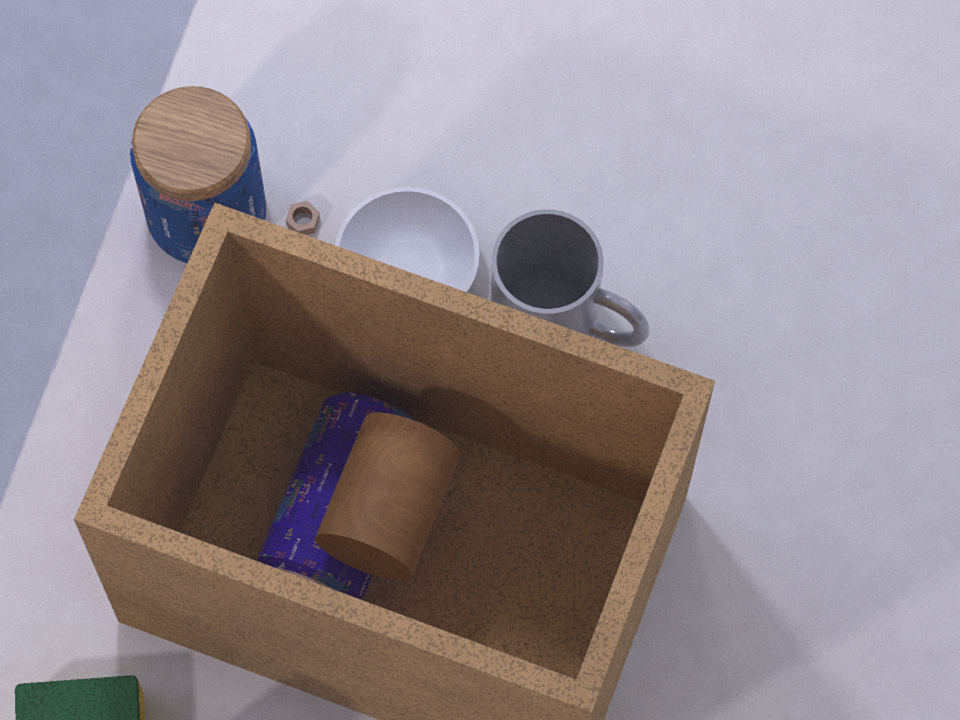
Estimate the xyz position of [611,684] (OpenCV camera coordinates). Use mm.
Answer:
(76, 188, 1690)

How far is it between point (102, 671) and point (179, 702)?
51 millimetres

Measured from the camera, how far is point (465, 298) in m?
1.631

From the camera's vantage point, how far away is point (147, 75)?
2815 mm

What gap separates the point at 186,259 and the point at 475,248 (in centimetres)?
18.5

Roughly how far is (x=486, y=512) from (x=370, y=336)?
0.526 ft

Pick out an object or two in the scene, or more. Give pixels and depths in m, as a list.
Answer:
- nut (303, 209): 1.881 m
- jar (193, 165): 1.769 m

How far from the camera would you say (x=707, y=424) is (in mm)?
1839

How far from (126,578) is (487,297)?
32.9 centimetres

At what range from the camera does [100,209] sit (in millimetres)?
2767

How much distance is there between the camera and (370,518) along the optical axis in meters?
1.687

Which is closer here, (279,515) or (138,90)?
(279,515)

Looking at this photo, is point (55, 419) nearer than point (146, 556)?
No

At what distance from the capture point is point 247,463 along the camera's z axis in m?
1.825

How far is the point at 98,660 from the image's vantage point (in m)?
1.785

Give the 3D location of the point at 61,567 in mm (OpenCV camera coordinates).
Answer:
(-259, 128, 1805)

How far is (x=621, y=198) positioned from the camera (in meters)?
1.891

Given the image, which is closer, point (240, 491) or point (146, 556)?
point (146, 556)
